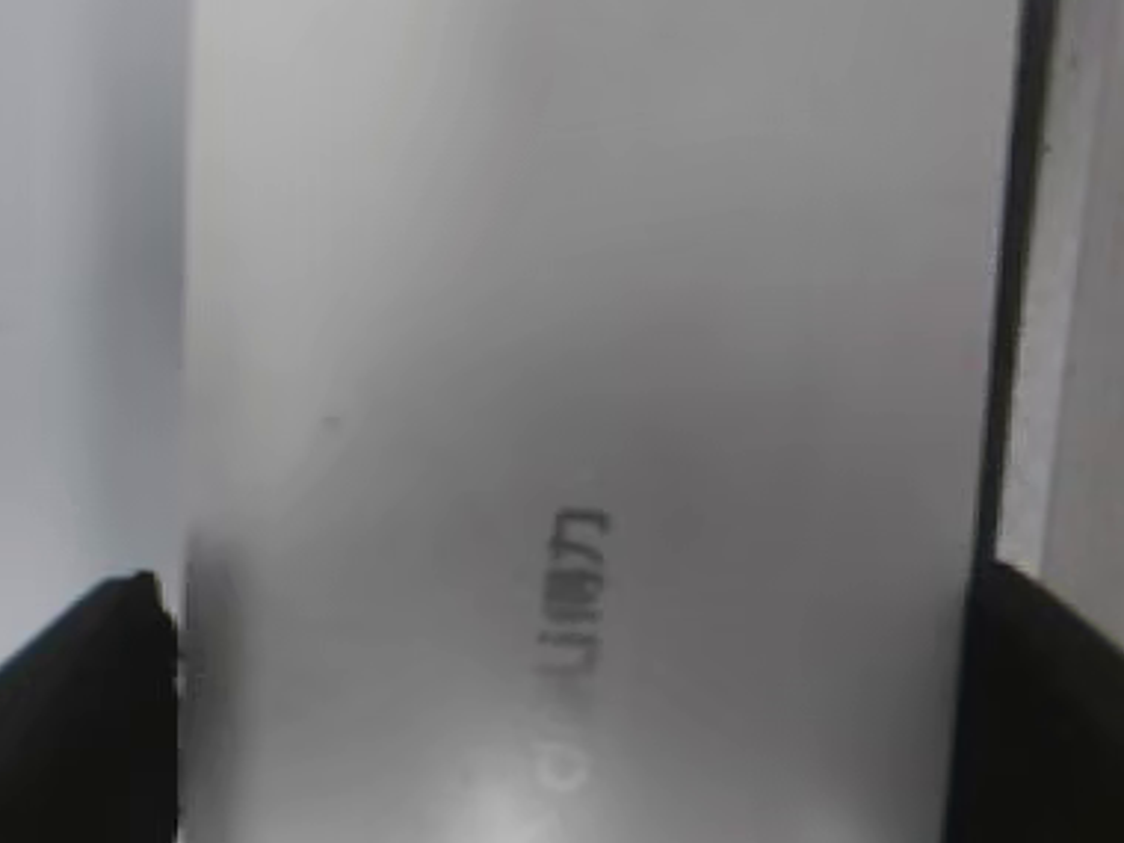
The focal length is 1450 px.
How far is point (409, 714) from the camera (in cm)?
11.1
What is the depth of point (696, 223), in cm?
10.7
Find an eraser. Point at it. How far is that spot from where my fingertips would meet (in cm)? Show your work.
Where the fingertips would meet: pixel (548, 666), depth ≈ 12.1 cm
Eraser: pixel (587, 241), depth ≈ 10.7 cm
Forward = object depth − fingertip depth = 10.7 − 12.1 = -1.4 cm
Right of the fingertips ≈ 0.3 cm
Down from the fingertips ≈ -3.4 cm
Straight-line distance = √(forward² + right² + down²) = √((-1.4)² + 0.3² + (-3.4)²) = 3.7 cm
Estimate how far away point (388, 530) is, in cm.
10.9
